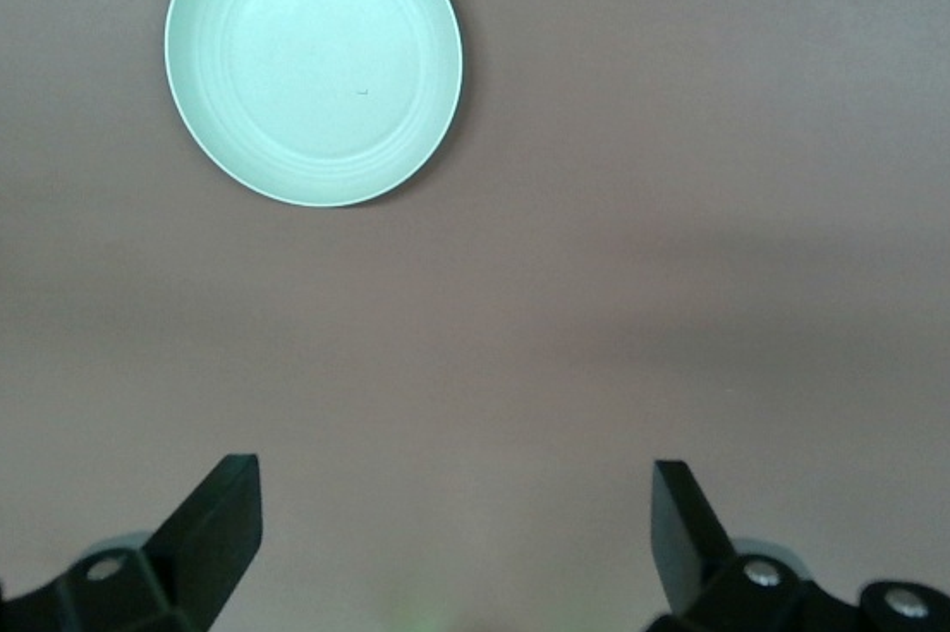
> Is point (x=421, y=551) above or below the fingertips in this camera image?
below
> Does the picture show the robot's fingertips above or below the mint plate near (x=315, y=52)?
below
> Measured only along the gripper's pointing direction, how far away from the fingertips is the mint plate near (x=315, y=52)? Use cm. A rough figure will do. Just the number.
38
